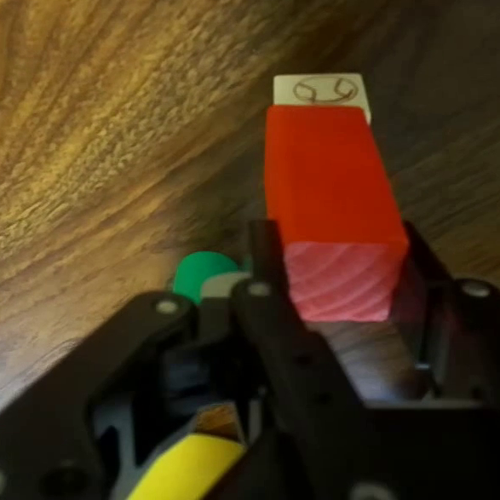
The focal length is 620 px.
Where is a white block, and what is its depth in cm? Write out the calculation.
Position in the image: (302, 89)
Endpoints: (273, 80), (367, 98)
Apparent size = sqrt((367 - 273)**2 + (98 - 80)**2) = 96 px
True size ~ 3.2 cm
Depth = focal length * true size / apparent size = 620 * 3.2 / 96 = 20.7 cm
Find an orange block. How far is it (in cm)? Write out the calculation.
Position in the image: (333, 209)
Endpoints: (278, 226), (392, 195)
Apparent size = sqrt((392 - 278)**2 + (226 - 195)**2) = 118 px
True size ~ 3.0 cm
Depth = focal length * true size / apparent size = 620 * 3.0 / 118 = 15.8 cm
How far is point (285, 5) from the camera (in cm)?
20.6
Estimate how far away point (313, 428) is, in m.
0.081
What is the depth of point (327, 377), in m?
0.093
